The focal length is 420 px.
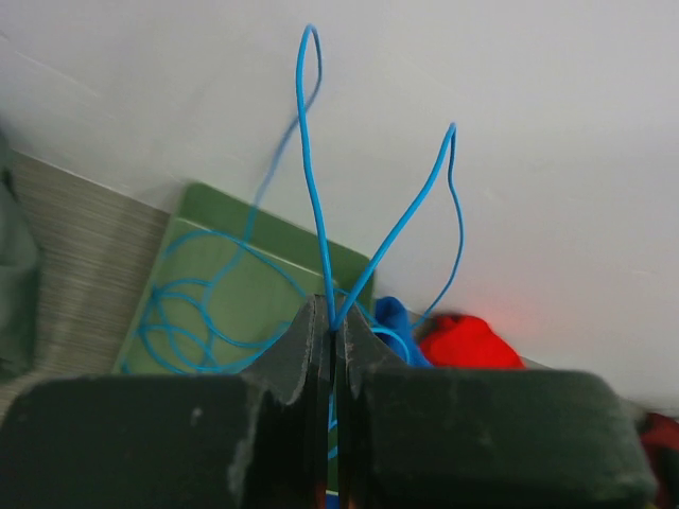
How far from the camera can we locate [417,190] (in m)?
0.293

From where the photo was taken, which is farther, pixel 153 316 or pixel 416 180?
pixel 153 316

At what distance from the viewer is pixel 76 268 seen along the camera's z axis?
0.975 feet

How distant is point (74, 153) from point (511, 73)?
0.294m

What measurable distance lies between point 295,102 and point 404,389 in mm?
230

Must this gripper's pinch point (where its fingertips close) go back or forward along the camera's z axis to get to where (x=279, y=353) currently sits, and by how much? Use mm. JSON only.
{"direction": "back", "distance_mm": 57}

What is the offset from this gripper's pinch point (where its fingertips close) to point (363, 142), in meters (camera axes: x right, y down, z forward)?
(0.018, -0.090, 0.111)

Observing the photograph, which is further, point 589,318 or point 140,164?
point 589,318

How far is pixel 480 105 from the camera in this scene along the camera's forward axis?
8.92 inches

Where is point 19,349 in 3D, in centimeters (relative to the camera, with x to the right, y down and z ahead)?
(-18.8, 5.4, 24.1)

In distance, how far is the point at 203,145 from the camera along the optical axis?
280 mm

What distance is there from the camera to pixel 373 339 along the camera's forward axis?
0.102 metres

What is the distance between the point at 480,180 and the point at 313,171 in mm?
113

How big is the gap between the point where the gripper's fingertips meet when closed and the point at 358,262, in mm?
239

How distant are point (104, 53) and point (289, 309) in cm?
23.8

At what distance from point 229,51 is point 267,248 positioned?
0.196m

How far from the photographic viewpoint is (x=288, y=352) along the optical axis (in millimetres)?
92

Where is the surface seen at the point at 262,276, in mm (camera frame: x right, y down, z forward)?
(-71, 18, 379)

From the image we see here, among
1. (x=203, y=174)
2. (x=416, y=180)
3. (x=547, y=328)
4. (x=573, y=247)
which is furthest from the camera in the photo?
(x=547, y=328)

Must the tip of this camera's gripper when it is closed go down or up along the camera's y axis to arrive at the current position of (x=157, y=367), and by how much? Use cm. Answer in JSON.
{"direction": "down", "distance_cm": 6.3}

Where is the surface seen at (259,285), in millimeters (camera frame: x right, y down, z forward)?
(-73, 26, 374)

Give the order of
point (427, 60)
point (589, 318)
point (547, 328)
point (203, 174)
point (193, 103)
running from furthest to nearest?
point (547, 328)
point (589, 318)
point (203, 174)
point (193, 103)
point (427, 60)

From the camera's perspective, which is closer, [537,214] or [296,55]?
[296,55]

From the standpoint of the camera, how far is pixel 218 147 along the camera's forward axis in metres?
0.280

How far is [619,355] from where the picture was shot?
52.0 centimetres

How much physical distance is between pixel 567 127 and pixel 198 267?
0.283 m

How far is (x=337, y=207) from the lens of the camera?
0.321 m
